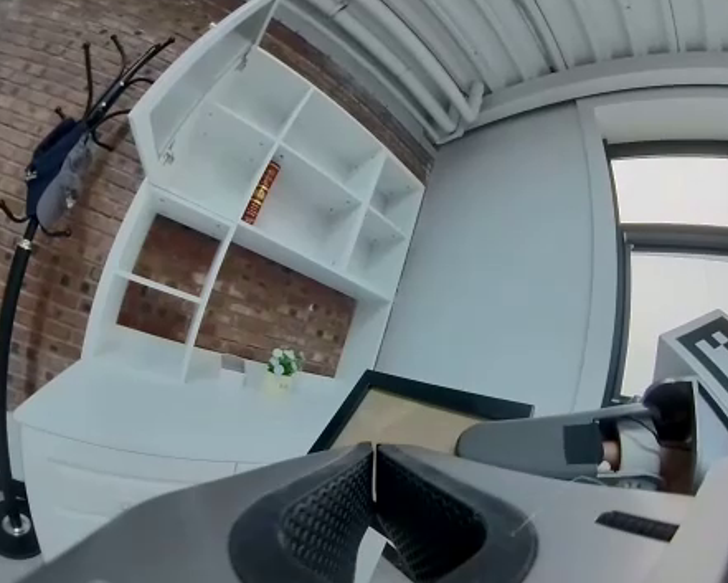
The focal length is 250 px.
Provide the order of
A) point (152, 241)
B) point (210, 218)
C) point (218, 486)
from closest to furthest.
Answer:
point (218, 486)
point (210, 218)
point (152, 241)

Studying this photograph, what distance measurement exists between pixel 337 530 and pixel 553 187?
1.600 meters

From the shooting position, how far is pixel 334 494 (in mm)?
67

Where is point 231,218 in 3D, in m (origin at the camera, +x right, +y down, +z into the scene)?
(-0.401, -0.230, 0.716)

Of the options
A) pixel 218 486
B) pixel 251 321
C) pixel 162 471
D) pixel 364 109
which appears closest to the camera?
pixel 218 486

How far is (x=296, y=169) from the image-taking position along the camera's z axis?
919 millimetres

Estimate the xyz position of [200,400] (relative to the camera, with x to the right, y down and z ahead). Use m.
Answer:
(-0.442, 0.278, 0.560)

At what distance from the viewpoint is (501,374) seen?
0.977 meters

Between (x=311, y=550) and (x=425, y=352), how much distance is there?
4.333 ft

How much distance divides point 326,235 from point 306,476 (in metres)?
1.159

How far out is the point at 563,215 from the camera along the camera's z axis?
3.367 ft

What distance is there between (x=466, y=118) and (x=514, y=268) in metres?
1.019

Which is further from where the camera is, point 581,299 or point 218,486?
point 581,299

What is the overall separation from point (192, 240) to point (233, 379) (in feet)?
1.853

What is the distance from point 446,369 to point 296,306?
31.69 inches

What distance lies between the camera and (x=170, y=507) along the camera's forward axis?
44 millimetres

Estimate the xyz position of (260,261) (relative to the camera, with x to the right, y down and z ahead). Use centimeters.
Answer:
(-45.6, -13.8, 106.6)

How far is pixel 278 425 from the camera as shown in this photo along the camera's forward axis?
1.969 ft

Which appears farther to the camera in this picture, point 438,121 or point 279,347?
point 438,121

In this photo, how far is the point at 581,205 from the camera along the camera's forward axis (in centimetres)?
97.2

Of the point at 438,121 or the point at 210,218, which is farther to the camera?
the point at 438,121

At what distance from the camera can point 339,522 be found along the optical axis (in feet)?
0.218

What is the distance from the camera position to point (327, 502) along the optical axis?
0.064 metres
